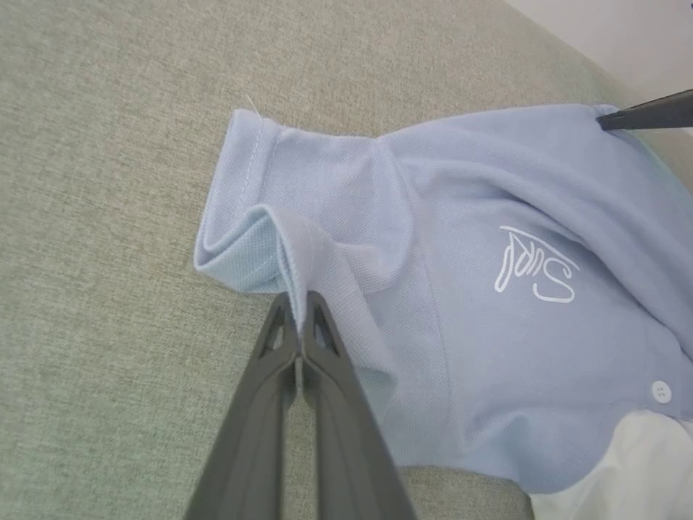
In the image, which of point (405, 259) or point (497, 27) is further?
point (497, 27)

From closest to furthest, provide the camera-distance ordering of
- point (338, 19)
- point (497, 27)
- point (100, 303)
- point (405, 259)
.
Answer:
point (100, 303)
point (405, 259)
point (338, 19)
point (497, 27)

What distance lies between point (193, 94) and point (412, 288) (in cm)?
12.3

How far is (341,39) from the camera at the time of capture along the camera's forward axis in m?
0.19

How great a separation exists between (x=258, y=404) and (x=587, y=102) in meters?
0.33

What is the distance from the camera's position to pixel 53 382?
109 millimetres

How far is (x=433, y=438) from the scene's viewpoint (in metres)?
0.14

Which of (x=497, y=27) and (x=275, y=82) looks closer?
(x=275, y=82)

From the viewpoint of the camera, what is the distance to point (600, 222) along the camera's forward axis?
0.19 metres

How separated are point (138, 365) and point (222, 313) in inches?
1.31

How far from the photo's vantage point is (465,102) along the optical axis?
0.707 feet

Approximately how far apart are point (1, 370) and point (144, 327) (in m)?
0.05

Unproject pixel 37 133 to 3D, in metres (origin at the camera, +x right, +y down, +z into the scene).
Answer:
(-0.114, -0.047, 0.118)

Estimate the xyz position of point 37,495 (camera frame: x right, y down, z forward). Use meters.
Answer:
(-0.100, 0.077, 0.105)

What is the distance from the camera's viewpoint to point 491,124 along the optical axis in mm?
188

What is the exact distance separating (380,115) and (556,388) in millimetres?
153

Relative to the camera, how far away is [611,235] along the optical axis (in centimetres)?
19.3

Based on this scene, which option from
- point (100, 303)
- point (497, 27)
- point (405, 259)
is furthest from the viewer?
point (497, 27)

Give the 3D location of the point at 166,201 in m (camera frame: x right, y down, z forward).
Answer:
(-0.069, -0.022, 0.131)

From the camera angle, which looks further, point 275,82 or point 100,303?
point 275,82

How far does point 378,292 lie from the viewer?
0.14 metres

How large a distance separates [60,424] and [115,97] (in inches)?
4.80

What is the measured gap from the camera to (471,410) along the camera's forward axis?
5.82 inches
